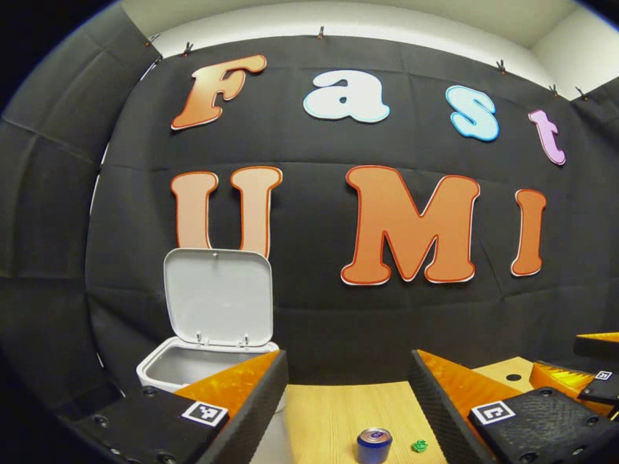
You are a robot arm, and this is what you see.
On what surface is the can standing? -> A light wooden table
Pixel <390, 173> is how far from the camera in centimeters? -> The camera is 58.1 cm from pixel <390, 173>.
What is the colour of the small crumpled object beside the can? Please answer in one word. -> Green
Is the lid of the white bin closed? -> No, the lid of the white bin is open.
